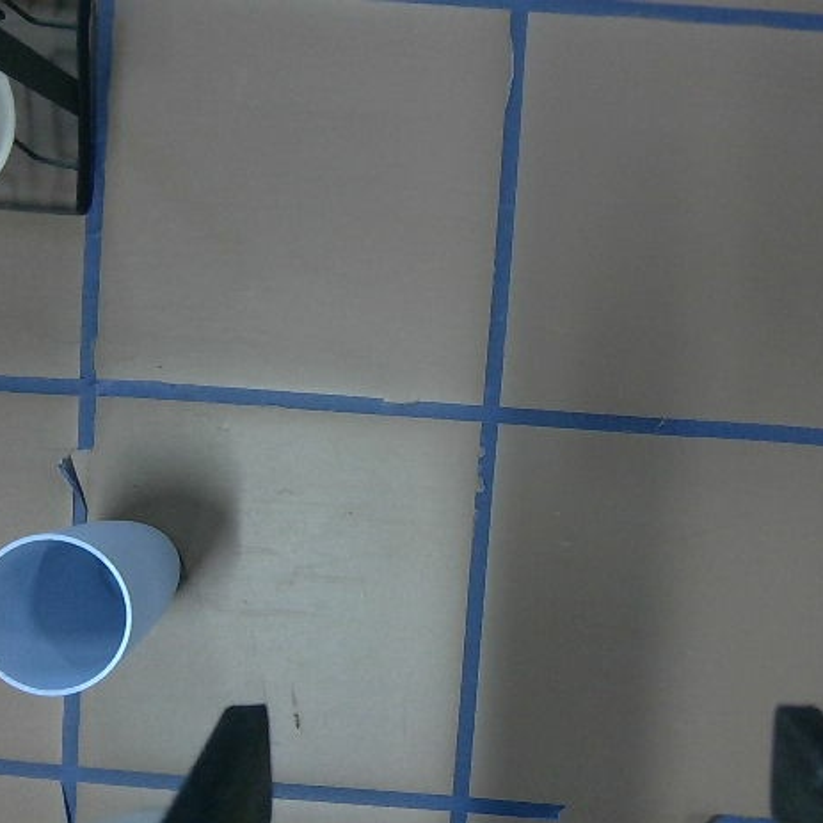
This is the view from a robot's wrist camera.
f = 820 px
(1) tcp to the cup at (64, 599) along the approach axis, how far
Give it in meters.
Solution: 0.298
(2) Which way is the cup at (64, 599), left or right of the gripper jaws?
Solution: left
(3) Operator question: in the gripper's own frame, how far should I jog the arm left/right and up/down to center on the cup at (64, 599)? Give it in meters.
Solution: left by 0.233, down by 0.073
